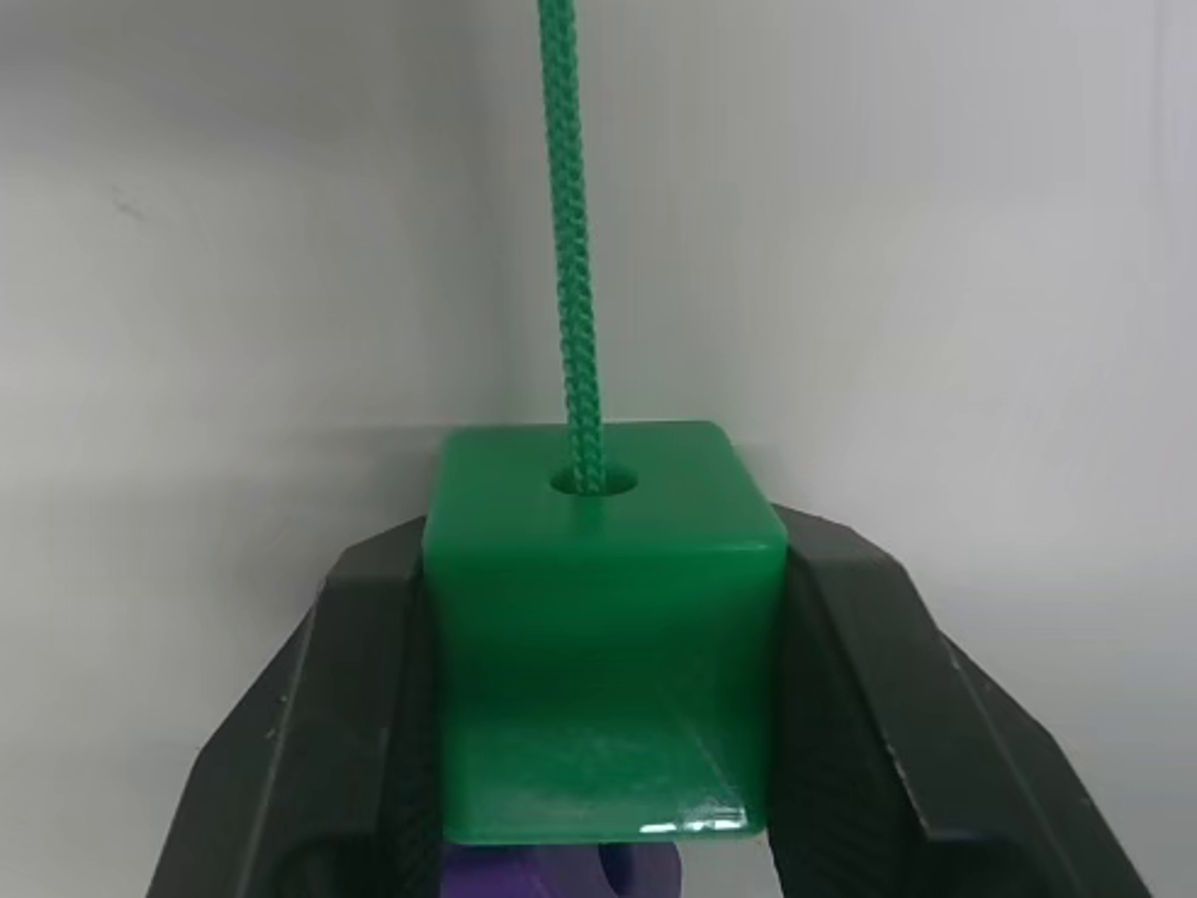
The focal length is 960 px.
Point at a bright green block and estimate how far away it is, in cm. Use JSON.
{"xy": [607, 624], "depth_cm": 7.5}
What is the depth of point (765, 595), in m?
0.07
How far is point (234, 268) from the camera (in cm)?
9.0
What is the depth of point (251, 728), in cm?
6.6
